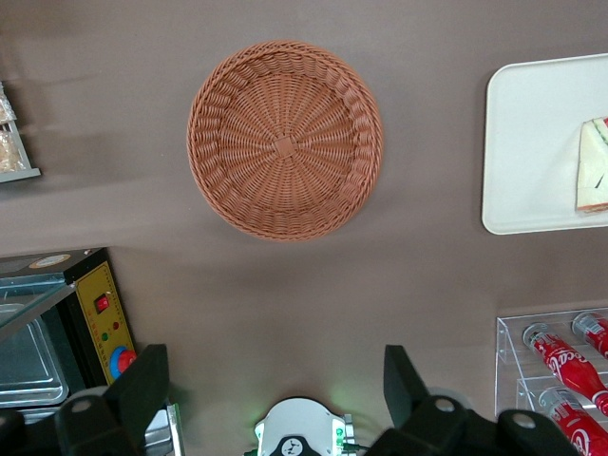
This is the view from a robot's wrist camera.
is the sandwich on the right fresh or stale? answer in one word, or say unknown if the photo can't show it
unknown
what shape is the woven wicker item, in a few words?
round, like a circle
Estimate how far from the lens the surface at [48, 323] is. Tell me briefly.
Maybe 57.6 cm.
How much further away from here is the surface at [204, 408] than the surface at [126, 380]? Tell me briefly.
Depth difference is 65.5 cm.
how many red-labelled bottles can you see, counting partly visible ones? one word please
four
In this picture, how far from the camera is the basket at [286, 142]? Tell me briefly.
Somewhere near 59.4 cm.
